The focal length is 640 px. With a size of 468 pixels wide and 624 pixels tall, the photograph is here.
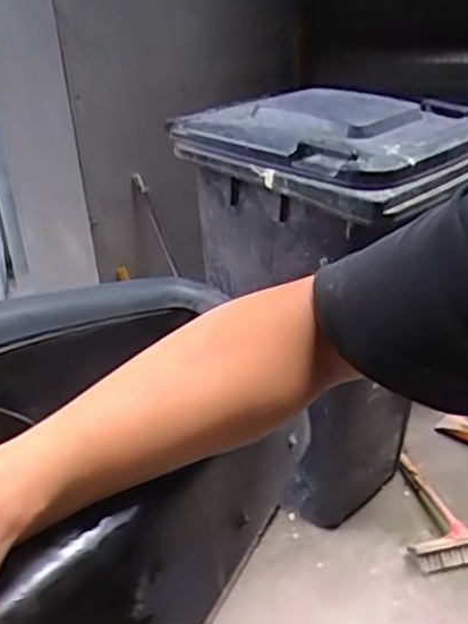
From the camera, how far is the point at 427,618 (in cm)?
147.3

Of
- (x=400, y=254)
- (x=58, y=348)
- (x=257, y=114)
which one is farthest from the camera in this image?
(x=257, y=114)

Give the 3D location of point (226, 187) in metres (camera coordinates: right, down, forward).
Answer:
(-0.018, -0.260, 1.358)

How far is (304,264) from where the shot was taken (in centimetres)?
130.2

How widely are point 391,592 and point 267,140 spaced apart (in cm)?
108.6

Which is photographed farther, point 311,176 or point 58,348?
point 311,176

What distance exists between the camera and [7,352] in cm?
42.5

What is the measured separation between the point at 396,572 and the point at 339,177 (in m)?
1.000

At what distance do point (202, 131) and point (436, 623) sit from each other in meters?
1.219

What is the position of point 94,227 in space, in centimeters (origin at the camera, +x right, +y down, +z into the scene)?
(-39.1, -23.8, 179.9)

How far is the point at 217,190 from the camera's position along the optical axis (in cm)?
137.8

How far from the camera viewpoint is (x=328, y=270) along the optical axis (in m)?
0.385

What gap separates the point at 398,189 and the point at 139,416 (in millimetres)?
942

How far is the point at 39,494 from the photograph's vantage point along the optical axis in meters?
0.259

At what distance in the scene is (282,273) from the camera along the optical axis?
1.315 m

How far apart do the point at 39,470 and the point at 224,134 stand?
1.175 metres

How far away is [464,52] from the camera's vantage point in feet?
5.318

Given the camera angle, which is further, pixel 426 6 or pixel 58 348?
pixel 426 6

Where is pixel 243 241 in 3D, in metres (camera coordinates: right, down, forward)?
(0.020, -0.161, 1.488)

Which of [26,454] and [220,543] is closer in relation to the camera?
[26,454]

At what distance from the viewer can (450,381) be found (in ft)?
1.226

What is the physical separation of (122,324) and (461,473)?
156.0cm

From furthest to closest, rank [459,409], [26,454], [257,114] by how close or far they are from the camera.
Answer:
[257,114], [459,409], [26,454]
